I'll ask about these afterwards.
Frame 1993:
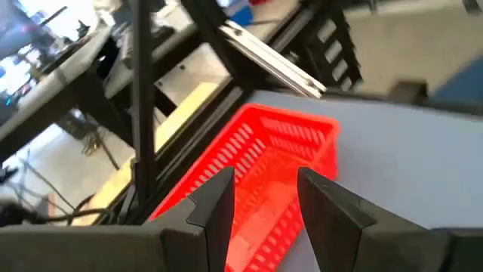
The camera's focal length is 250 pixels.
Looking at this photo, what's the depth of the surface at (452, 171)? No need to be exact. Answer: Around 175 mm.
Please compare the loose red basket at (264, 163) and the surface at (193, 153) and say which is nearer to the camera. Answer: The loose red basket at (264, 163) is nearer.
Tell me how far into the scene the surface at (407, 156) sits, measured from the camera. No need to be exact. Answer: Close to 198 mm.
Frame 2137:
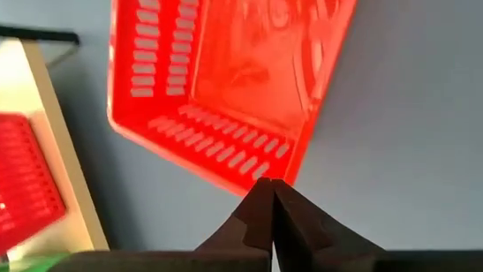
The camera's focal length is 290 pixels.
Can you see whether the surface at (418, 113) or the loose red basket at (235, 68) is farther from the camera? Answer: The loose red basket at (235, 68) is deeper.
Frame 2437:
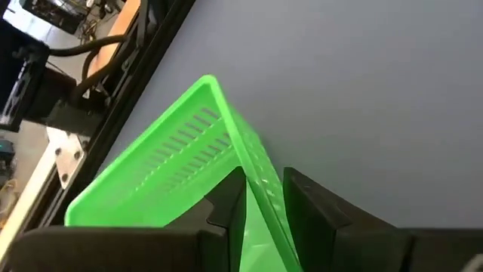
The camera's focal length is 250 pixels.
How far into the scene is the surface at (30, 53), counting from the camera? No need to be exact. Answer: About 213 mm.
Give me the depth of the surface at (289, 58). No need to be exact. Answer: Around 173 mm.
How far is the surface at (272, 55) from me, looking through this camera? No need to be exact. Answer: Roughly 183 mm.
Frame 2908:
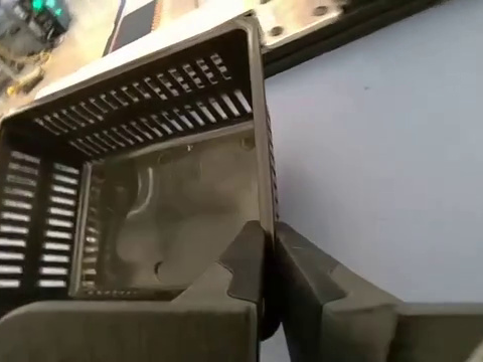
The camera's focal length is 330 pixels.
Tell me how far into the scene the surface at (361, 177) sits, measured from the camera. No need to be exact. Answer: 157 mm.
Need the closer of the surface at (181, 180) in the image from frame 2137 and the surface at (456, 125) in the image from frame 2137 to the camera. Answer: It looks like the surface at (456, 125) in the image from frame 2137 is nearer.
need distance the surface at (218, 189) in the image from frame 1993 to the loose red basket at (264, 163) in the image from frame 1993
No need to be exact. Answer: Close to 196 mm.
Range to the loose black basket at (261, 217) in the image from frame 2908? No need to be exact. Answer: That's 102 mm.
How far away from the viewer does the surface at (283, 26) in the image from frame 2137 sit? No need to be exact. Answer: It's about 166 mm away.
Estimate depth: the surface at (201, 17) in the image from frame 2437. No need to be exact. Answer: Its depth is about 250 mm.
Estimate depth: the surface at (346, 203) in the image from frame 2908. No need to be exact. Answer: Roughly 152 mm.
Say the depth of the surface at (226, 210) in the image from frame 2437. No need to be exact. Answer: The surface at (226, 210) in the image from frame 2437 sits about 67 mm away.
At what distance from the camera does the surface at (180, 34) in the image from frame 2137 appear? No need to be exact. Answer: Close to 183 mm.
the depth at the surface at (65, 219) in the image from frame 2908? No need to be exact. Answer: I'd estimate 203 mm.
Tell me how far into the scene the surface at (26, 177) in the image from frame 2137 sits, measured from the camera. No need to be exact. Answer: Its depth is about 219 mm.
